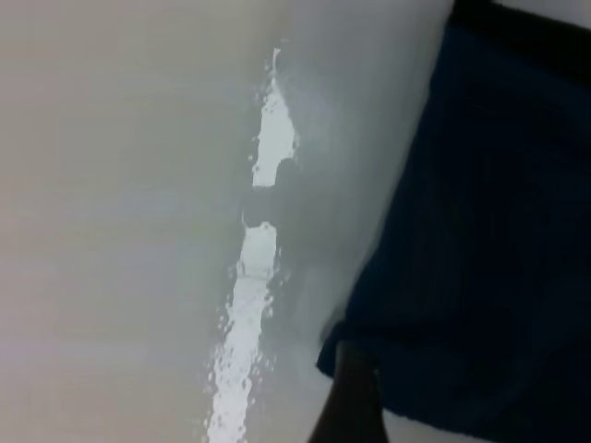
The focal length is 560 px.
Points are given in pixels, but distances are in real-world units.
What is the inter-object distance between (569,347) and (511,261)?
0.112 ft

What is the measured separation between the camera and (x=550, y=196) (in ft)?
0.567

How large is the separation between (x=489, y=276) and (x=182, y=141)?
0.106 m

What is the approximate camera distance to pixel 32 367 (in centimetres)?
19.3

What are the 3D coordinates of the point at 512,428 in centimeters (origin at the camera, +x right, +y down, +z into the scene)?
(7.3, 6.7, 18.7)

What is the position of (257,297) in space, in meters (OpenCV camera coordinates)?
(-0.011, 0.024, 0.188)

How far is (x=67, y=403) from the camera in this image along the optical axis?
0.196m

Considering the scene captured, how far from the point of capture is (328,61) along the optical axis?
0.172 m

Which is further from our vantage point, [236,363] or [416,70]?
[236,363]

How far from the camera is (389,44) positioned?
171 mm

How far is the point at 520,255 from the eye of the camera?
177 mm

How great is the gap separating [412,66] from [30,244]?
134 millimetres

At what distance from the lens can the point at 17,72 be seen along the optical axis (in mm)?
172

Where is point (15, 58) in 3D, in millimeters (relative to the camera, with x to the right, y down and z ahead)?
(-83, -51, 171)

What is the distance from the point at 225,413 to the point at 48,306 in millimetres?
70

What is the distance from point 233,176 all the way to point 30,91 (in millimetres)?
66

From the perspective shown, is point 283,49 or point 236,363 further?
point 236,363

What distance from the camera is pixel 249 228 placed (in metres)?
0.183

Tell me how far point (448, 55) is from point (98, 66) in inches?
4.14

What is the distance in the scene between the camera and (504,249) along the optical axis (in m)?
0.177
